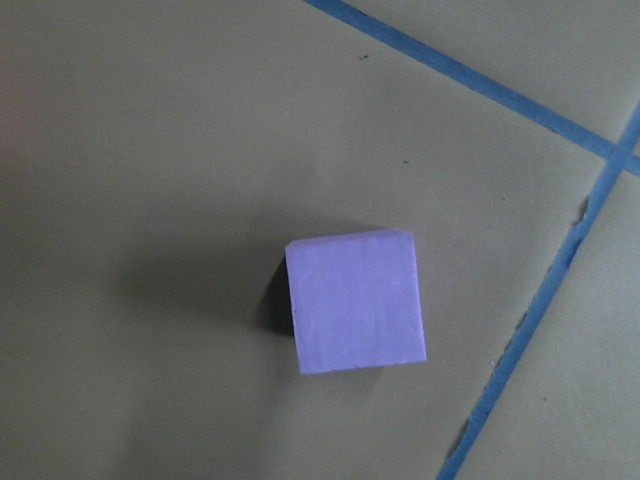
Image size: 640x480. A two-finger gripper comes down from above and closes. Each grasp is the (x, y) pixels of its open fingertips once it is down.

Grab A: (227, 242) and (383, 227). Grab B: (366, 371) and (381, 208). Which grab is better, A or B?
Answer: B

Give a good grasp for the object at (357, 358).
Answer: [[274, 301], [430, 283]]

